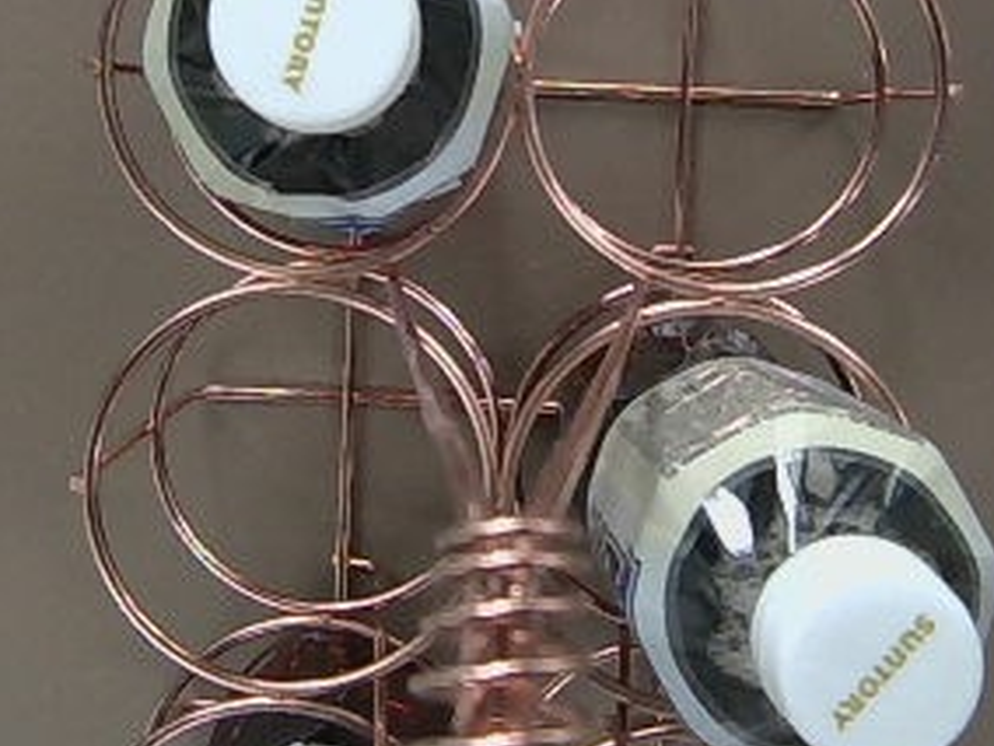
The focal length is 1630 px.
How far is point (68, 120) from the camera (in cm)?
45.4
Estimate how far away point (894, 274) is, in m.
0.444
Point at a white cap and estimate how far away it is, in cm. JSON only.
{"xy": [862, 642], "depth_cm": 24.8}
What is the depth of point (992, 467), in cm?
44.4
